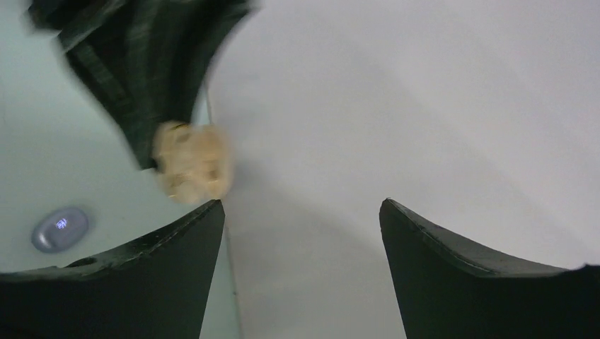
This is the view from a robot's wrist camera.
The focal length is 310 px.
Is pixel (53, 226) farther from the camera than pixel (566, 16), or is it the other way around? Answer in JSON.
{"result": "pixel (566, 16)"}
How far is pixel (221, 146) from me, looking through this camera, in centimeters? Answer in JSON.
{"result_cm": 20}
what's the real distance pixel (434, 25) to pixel (131, 216)
[centimeters] Answer in JSON.
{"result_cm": 65}
For the log: distance between pixel (221, 146) and pixel (310, 308), in centimeters? Answer in JSON.
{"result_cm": 55}
What's the z-distance of pixel (310, 308) from the camera, in centimeters? Answer in JSON.
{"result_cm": 65}
What's the 3D distance pixel (400, 99) to pixel (566, 16), in centimeters? Answer in JSON.
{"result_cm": 28}
